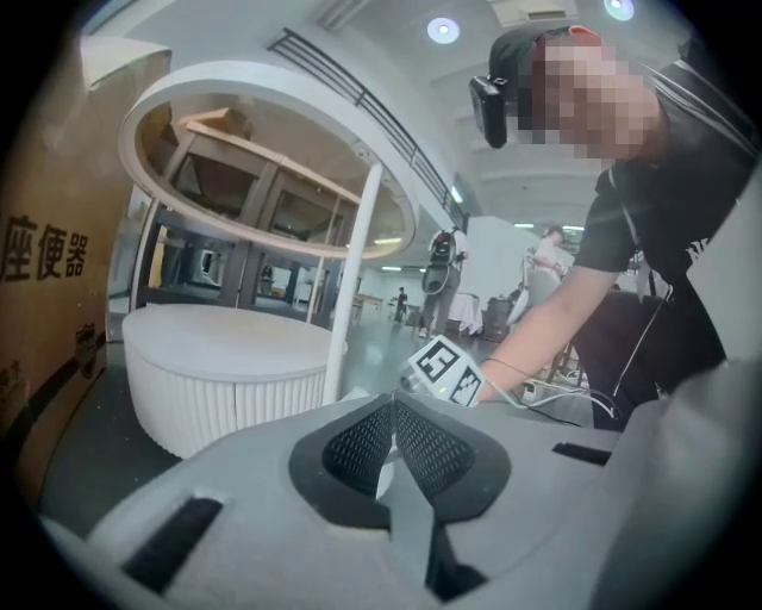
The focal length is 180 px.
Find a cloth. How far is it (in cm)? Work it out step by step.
Location: (464, 310)
Edge pixels: (466, 293), (466, 329)
Span in the image = 329 − 293 = 36 px
Actual span ≈ 48.7 cm
Distance = focal length × actual span / span in the image = 180 × 48.7 / 36 = 243.5 cm
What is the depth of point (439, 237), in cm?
227.5
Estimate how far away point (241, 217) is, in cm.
51.1
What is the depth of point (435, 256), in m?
2.290
